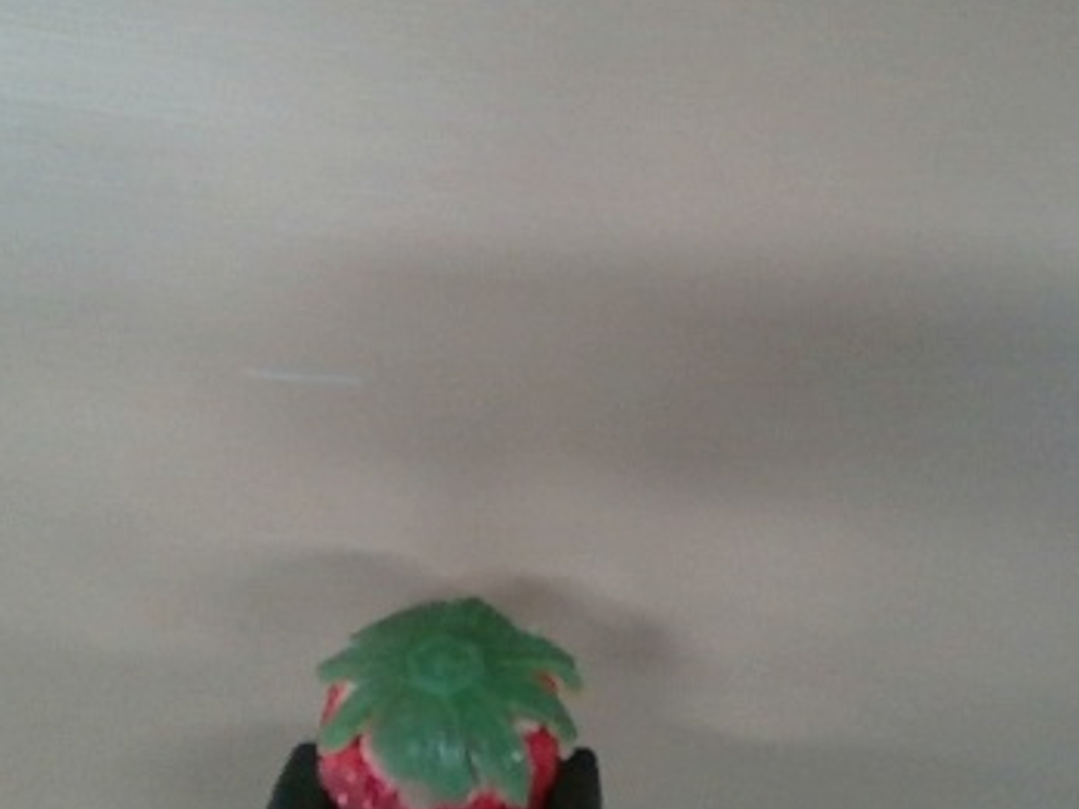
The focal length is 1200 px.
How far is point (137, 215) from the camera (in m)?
0.165
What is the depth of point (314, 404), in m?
0.168
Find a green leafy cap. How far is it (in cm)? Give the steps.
Pixel: (448, 680)
Endpoints: (344, 697), (561, 706)
Apparent size = √((561 - 344)² + (706 - 697)²) = 217 px
Actual size ≈ 2.6 cm
Distance from the camera = focal length · actual size / apparent size = 1200 · 2.6 / 217 = 14.4 cm
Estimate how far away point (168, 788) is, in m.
0.180
